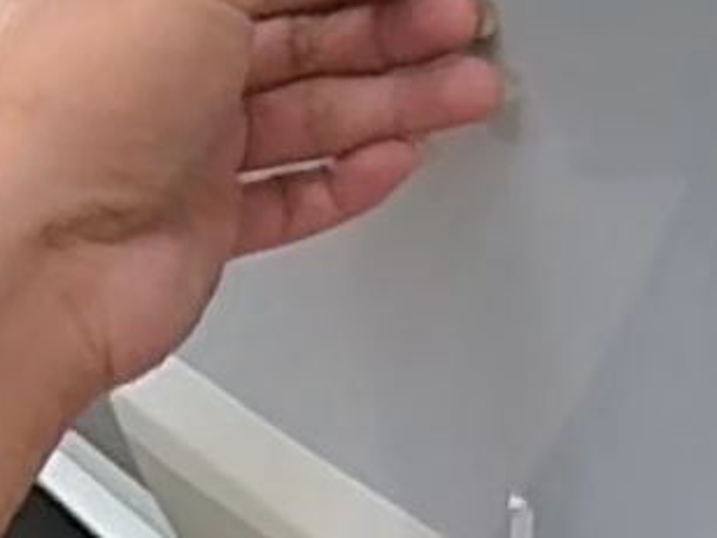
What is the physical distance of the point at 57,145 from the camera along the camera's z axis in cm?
28.0

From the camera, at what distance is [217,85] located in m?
0.30

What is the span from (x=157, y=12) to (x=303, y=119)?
0.08m

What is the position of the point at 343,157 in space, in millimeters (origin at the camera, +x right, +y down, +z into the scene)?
(-4, -26, 369)

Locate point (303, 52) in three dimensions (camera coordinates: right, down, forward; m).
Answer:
(-0.013, -0.051, 0.365)

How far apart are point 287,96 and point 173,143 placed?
74mm

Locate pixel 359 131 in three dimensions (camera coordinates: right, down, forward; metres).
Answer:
(0.000, -0.032, 0.361)

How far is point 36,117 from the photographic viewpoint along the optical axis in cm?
27.9

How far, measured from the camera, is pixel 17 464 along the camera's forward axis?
0.29 meters

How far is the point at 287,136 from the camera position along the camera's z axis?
36.4 centimetres

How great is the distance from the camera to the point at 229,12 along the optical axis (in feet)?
0.98

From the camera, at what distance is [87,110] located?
28.2cm

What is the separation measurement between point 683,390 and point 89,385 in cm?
71.5

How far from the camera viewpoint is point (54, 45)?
28.2 cm

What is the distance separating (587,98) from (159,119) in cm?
116.6

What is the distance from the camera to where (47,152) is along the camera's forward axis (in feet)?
0.92

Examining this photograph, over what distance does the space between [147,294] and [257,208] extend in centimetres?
7.3

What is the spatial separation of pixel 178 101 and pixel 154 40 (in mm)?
12
